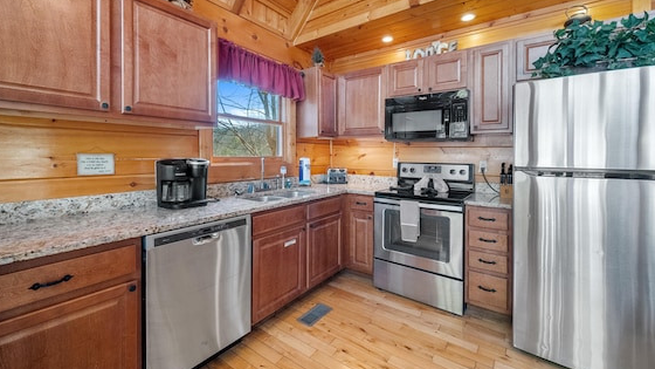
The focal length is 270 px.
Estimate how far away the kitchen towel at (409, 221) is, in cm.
243.2
